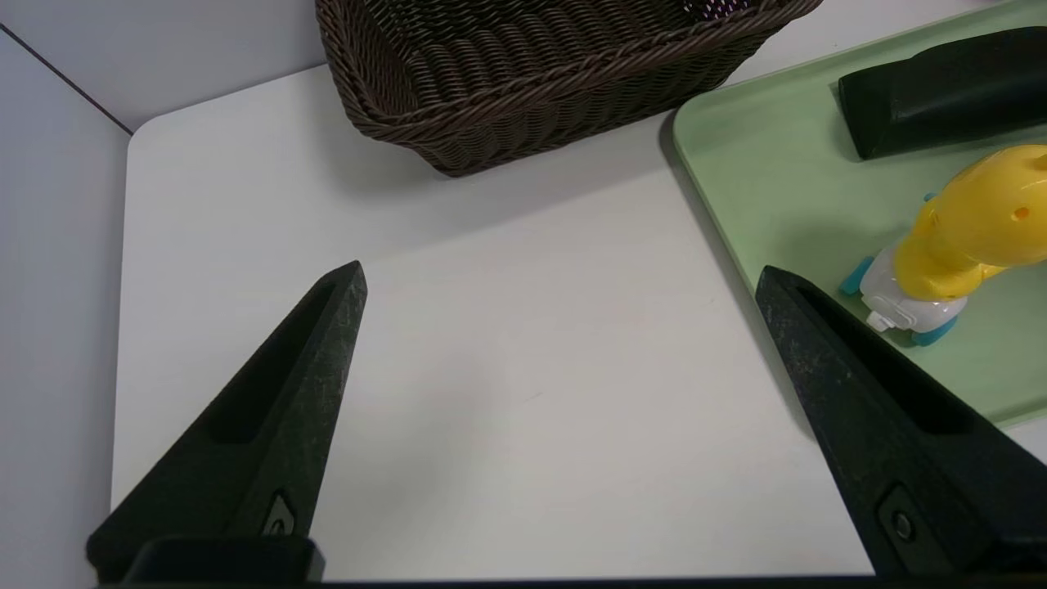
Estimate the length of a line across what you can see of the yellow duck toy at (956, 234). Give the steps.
Real size ≈ 5.1 cm
Opposite edges: (928, 196), (988, 277)
Apparent size = sqrt((988 - 928)^2 + (277 - 196)^2) = 101 px
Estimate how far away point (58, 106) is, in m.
0.398
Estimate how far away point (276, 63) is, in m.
0.457
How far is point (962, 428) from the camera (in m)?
0.077
